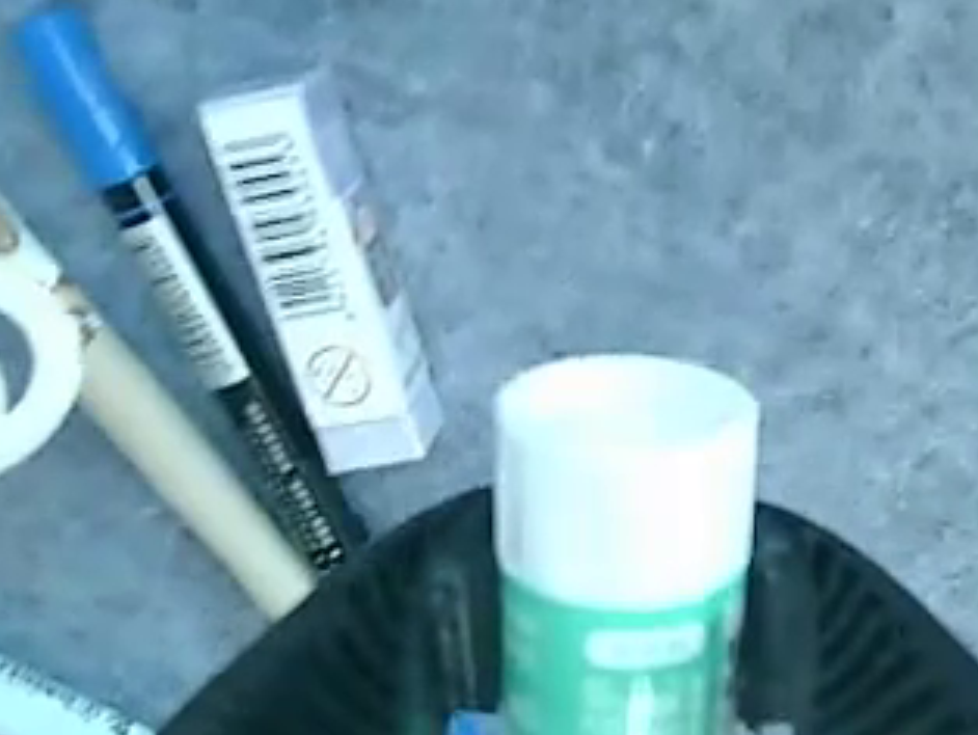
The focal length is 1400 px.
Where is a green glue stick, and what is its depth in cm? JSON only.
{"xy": [624, 453], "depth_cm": 10.7}
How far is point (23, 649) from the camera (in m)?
0.24
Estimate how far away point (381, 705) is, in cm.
9.9
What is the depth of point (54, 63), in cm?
20.2
